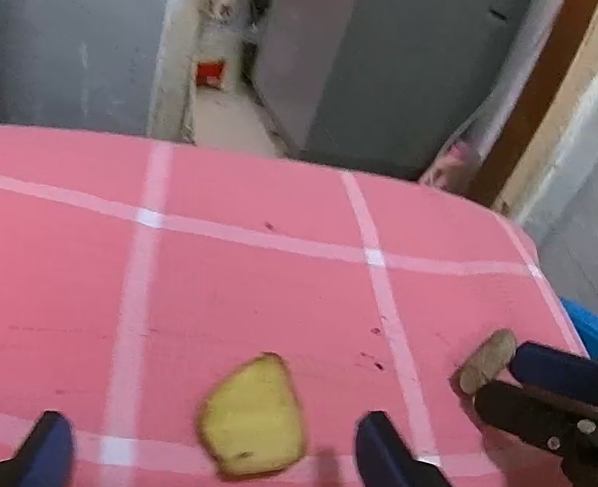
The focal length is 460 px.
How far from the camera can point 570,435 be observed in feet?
0.418

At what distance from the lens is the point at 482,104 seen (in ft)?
3.763

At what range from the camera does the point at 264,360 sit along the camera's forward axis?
0.453 feet

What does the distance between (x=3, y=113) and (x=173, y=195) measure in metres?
0.491

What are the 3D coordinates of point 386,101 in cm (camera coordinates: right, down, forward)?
(22.5, -35.1, 108.9)

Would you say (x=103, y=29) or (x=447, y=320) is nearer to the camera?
(x=447, y=320)

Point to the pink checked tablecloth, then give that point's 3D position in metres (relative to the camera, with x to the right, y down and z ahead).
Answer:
(27,281), at (-0.093, 0.011, 0.137)

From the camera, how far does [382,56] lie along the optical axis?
998 millimetres

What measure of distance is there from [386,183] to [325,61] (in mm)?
839

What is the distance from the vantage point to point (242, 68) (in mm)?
1483

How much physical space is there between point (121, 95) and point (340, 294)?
500 mm

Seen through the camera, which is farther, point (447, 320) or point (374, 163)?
point (374, 163)

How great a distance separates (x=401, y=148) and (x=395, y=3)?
40.6 cm

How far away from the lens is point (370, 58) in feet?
3.268

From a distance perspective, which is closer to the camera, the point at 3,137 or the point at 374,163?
the point at 3,137

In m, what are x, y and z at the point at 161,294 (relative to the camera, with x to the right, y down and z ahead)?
(-0.049, 0.018, 0.160)

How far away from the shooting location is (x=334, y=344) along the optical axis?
171 mm

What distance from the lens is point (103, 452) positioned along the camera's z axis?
10.9 centimetres
